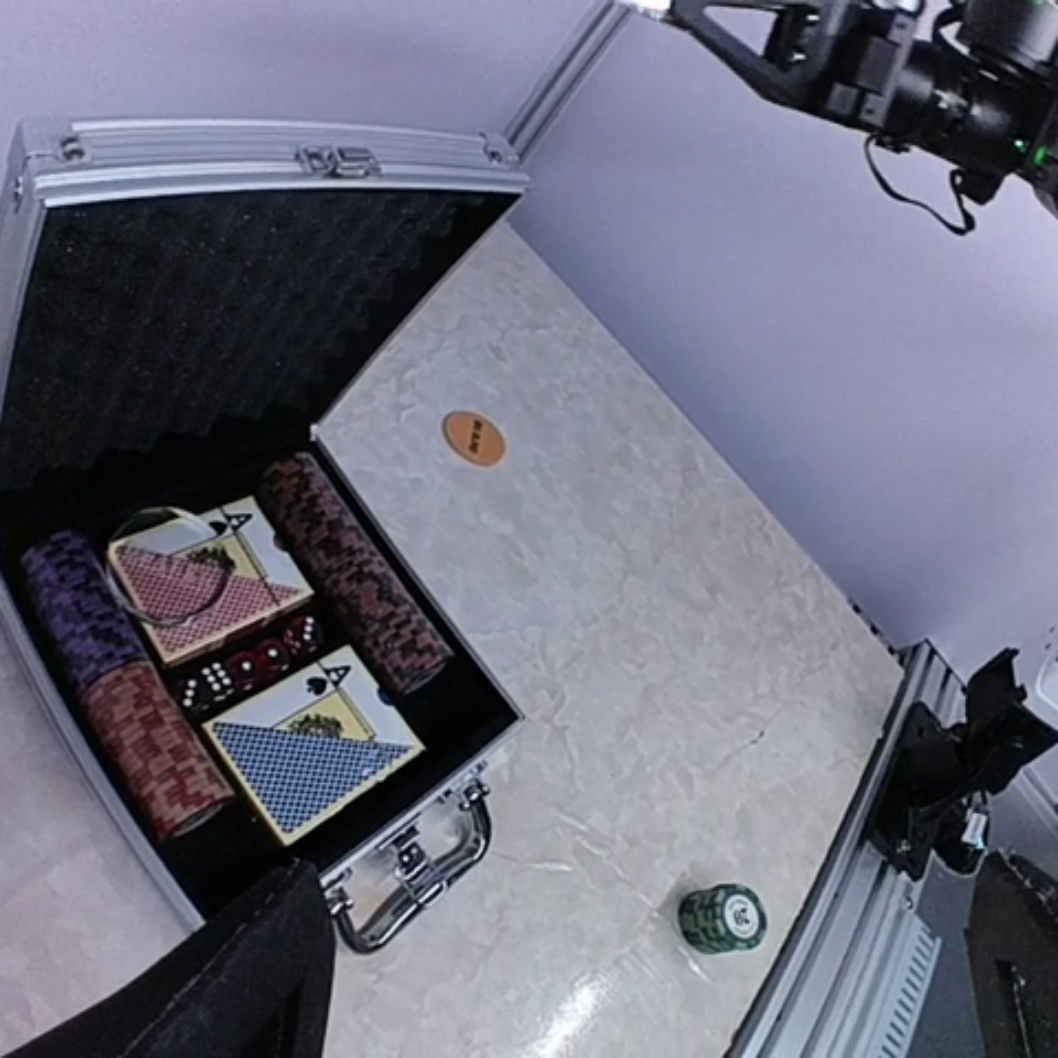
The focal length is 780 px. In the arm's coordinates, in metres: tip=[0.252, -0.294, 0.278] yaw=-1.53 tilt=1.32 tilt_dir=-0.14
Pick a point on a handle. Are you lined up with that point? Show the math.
Handle: pixel (422, 876)
Where the gripper would land if it went straight down: (260, 1044)
Offset right in the image ≈ 0.058 m
Offset up in the image ≈ 0.094 m
Image right, in the arm's axes = (cos(yaw), sin(yaw)) = (cos(-1.53), sin(-1.53)) = (0.041, -0.999)
Image up, in the arm's axes = (-sin(yaw), cos(yaw)) = (0.999, 0.041)
Move = offset right × image right + offset up × image up = 0.058 × (0.041, -0.999) + 0.094 × (0.999, 0.041) = (0.096, -0.054) m
Target = tip + move = (0.252, -0.294) + (0.096, -0.054) = (0.348, -0.348) m
Distance to move = √(0.096² + (-0.054)²) = 0.110 m
Lined up (within 0.02 m)? 0.110 ≥ 0.02, so no
